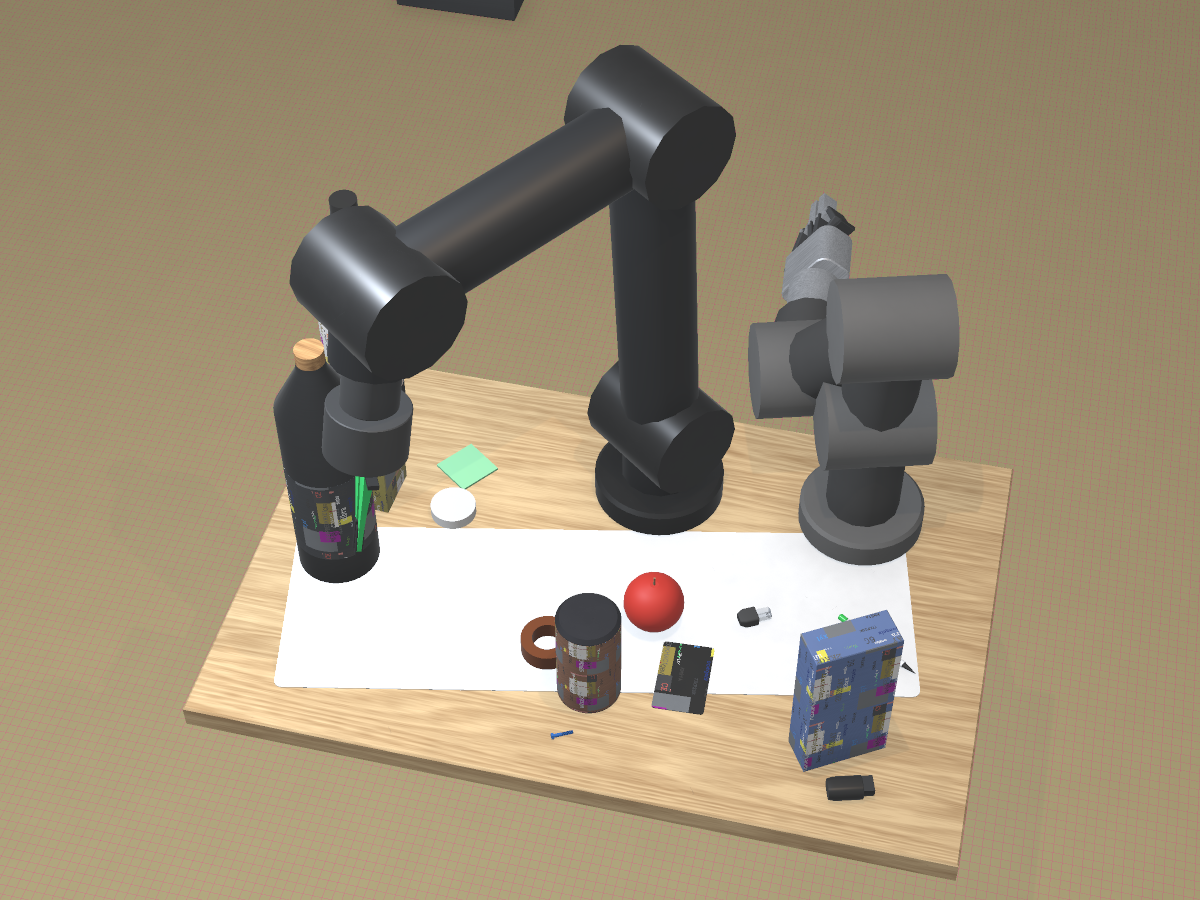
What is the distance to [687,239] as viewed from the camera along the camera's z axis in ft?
6.370

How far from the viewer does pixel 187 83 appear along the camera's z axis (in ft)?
13.199

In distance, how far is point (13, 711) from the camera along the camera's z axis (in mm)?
2994

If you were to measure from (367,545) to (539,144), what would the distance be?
542mm

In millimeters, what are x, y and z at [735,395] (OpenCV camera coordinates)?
(231, -93, 3431)

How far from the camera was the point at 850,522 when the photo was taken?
217.9 cm

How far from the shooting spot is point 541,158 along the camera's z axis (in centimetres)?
180.2

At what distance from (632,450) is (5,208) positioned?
2035mm

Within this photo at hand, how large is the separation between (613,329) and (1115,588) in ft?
3.198

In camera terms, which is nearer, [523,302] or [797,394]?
[797,394]

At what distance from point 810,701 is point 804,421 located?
1498 mm

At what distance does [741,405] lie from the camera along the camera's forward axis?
11.204 feet

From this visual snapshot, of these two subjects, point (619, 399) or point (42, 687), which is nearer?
point (619, 399)

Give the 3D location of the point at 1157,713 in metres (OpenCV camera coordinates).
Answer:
(0.826, 0.390, 2.984)

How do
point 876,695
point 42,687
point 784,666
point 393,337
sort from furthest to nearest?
point 42,687
point 784,666
point 876,695
point 393,337

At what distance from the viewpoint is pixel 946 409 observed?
3.407 m

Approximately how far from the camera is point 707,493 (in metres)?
2.212
